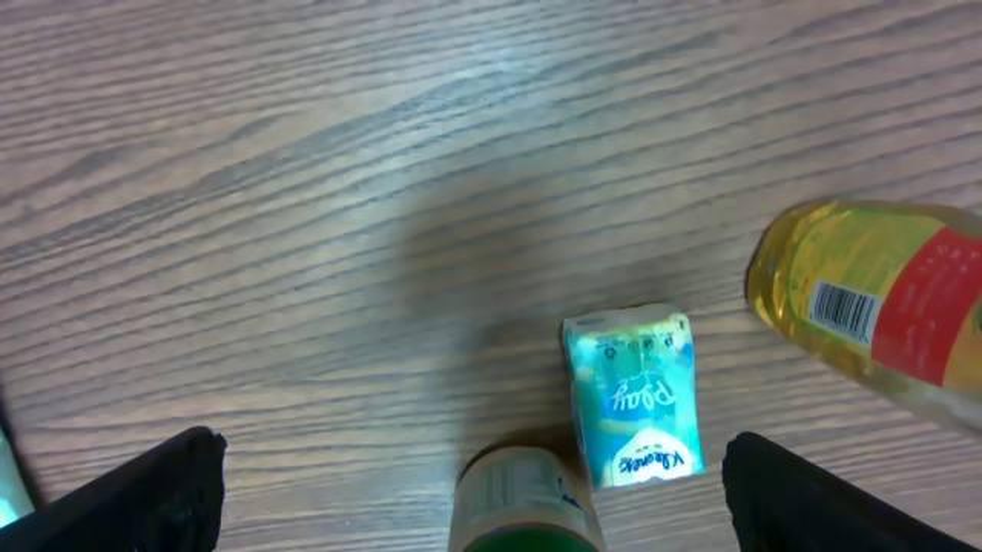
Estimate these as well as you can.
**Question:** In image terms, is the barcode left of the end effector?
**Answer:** Nope

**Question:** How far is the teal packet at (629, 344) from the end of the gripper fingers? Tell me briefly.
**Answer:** I'd put it at 123mm.

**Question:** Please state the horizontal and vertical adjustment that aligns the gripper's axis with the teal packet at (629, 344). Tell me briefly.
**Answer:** It's 58mm right and 39mm down in the gripper's frame.

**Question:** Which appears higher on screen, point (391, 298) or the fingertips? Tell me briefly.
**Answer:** In the picture, point (391, 298) appears higher than the fingertips.

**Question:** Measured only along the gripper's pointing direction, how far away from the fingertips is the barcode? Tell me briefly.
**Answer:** 75mm more.

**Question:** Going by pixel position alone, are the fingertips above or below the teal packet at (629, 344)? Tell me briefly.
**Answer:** The fingertips appear below the teal packet at (629, 344) in the image.

